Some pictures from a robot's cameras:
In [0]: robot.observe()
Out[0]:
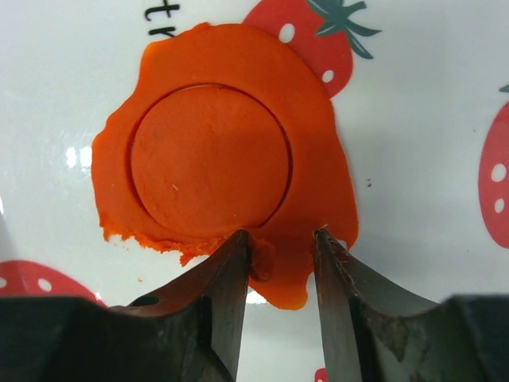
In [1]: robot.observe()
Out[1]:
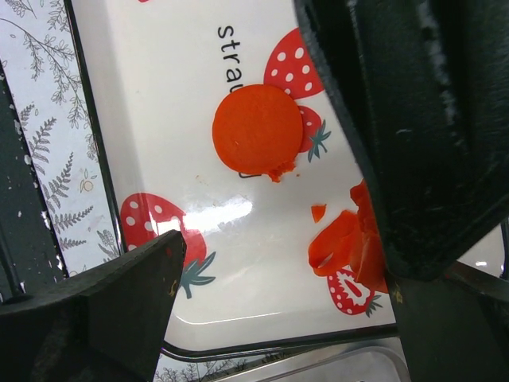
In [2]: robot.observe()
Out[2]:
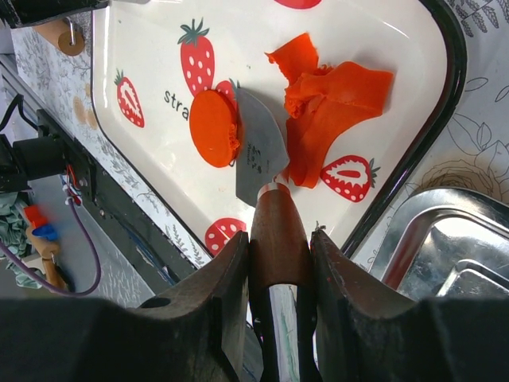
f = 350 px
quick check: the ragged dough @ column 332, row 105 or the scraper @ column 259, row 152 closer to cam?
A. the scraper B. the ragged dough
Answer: B
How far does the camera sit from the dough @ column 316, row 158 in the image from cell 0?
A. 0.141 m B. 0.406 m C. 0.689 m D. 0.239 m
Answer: A
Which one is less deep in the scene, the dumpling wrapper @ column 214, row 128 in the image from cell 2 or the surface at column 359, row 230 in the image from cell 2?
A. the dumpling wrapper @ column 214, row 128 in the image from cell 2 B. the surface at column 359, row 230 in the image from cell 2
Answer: B
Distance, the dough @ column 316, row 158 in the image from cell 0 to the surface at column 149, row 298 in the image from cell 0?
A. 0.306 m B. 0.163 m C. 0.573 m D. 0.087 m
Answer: D
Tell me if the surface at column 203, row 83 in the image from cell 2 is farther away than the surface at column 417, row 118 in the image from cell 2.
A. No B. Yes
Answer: B
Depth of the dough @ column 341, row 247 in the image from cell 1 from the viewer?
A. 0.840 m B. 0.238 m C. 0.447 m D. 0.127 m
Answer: B
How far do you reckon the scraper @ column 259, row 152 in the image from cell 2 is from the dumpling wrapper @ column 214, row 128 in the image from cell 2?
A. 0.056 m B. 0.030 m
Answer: A
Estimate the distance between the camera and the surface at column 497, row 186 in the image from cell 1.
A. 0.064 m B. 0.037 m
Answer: A
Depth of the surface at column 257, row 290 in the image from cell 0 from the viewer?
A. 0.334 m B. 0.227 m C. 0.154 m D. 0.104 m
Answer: C
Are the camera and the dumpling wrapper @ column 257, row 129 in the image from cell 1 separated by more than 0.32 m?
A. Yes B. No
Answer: B
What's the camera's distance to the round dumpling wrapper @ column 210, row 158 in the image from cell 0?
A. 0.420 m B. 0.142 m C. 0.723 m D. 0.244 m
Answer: B
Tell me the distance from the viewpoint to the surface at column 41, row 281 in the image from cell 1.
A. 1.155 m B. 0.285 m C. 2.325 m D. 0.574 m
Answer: B
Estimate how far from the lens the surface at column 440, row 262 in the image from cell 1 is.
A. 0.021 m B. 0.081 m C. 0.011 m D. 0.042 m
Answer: B
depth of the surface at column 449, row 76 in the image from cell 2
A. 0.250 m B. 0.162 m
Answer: B
